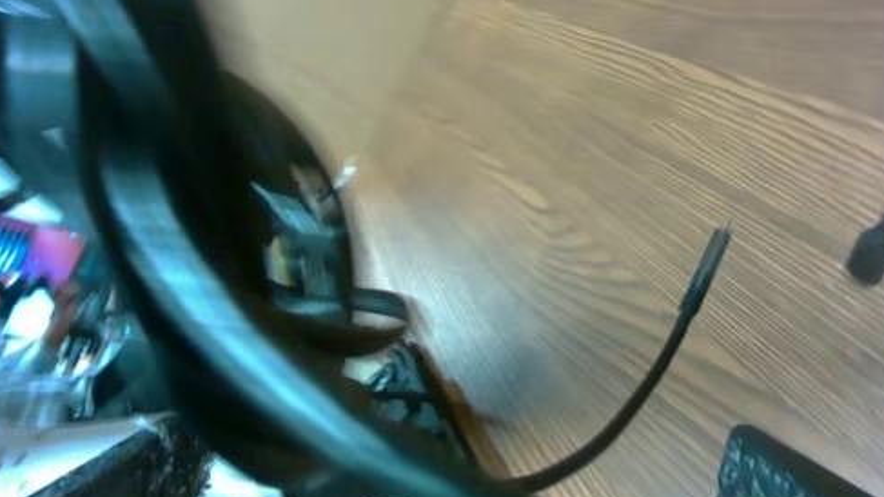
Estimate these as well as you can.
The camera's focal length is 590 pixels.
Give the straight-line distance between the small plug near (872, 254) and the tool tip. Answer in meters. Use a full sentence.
The small plug near (872, 254) sits 0.319 meters from the gripper's fingertips.
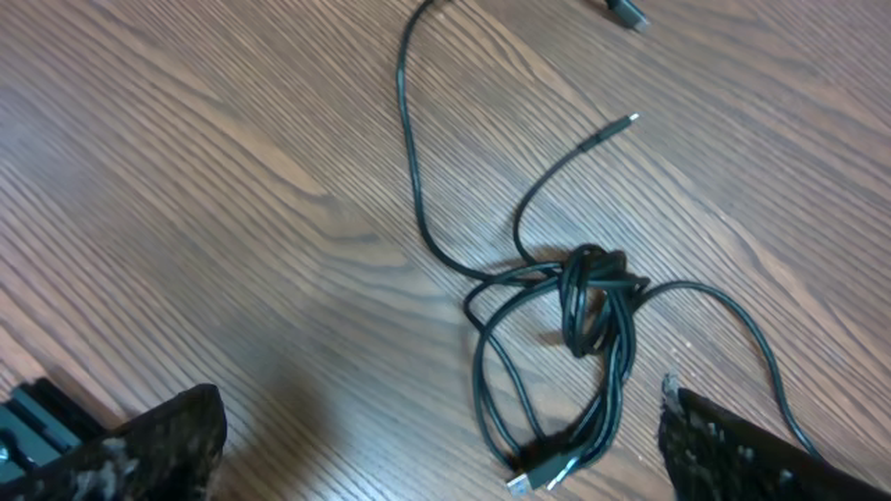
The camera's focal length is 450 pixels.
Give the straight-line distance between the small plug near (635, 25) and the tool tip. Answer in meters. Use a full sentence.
The small plug near (635, 25) sits 0.307 meters from the gripper's fingertips.
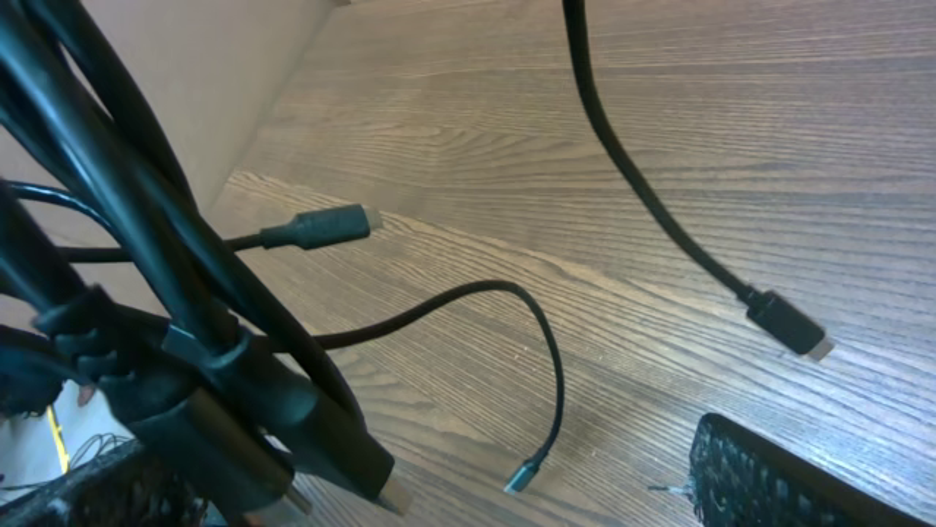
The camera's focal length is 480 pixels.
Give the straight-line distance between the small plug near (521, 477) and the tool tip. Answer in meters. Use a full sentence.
The small plug near (521, 477) sits 0.297 meters from the gripper's fingertips.
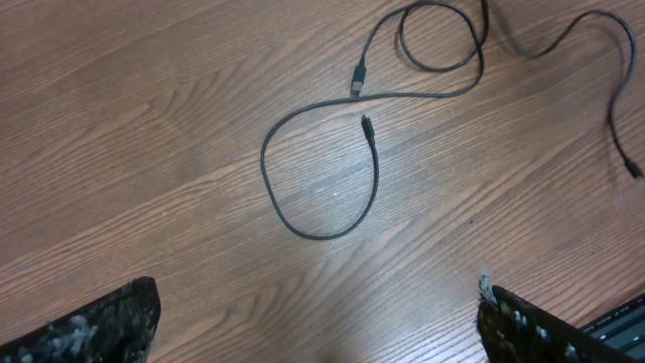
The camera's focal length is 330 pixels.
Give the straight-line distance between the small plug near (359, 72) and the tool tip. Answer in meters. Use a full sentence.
The small plug near (359, 72) sits 0.383 meters from the gripper's fingertips.
